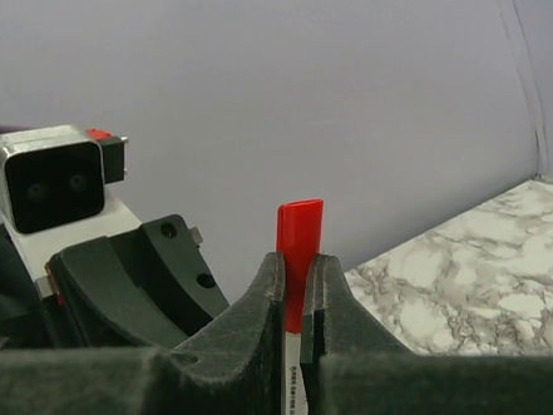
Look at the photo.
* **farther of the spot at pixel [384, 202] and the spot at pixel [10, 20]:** The spot at pixel [384, 202].
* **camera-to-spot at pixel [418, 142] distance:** 31.2 inches.
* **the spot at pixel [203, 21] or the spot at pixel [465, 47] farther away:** The spot at pixel [465, 47].
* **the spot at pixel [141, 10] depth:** 25.6 inches.
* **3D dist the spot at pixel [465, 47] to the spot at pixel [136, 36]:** 19.8 inches.
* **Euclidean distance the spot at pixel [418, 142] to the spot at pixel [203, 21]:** 14.9 inches.
